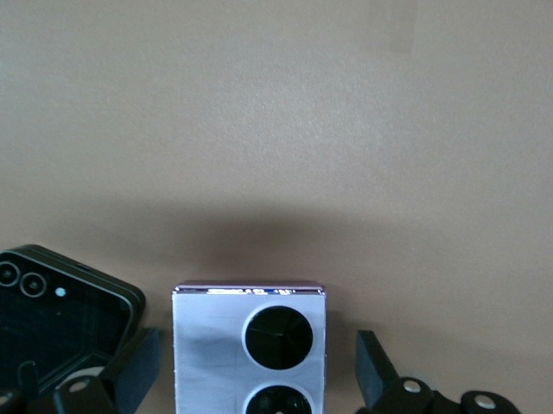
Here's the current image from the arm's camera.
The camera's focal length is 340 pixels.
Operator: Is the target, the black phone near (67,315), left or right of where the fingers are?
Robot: left
